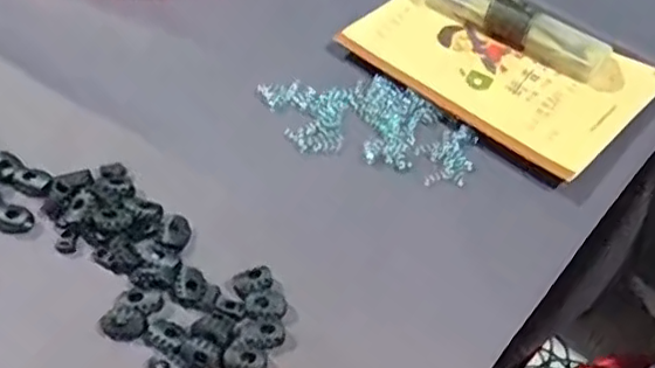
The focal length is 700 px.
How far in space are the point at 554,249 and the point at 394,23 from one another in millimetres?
219

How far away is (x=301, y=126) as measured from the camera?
19.57 inches

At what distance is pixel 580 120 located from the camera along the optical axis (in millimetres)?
486

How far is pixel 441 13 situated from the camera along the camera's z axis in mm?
568

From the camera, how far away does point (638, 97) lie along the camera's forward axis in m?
0.503

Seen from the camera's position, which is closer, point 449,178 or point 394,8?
point 449,178

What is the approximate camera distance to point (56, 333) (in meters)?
0.403

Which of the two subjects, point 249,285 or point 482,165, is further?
point 482,165

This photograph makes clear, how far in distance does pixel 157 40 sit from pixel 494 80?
0.819 feet

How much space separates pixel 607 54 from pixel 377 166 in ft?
0.671

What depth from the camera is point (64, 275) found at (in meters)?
0.425

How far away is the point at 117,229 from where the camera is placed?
430 millimetres

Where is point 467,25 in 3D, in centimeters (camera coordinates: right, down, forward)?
(11.2, -12.5, 55.7)

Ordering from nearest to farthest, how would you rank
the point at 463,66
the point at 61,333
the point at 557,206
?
the point at 61,333, the point at 557,206, the point at 463,66

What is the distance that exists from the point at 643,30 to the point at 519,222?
82.4 cm

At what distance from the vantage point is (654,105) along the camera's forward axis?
51.2 centimetres

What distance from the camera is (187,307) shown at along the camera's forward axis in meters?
0.403

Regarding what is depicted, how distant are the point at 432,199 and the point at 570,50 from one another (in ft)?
0.537

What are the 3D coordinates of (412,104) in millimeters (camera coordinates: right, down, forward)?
(63, -57, 508)

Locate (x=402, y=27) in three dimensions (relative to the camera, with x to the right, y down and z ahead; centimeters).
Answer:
(6.1, -12.1, 55.5)

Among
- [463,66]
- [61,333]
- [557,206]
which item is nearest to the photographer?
[61,333]

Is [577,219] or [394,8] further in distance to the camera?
[394,8]

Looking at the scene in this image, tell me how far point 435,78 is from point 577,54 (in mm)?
109
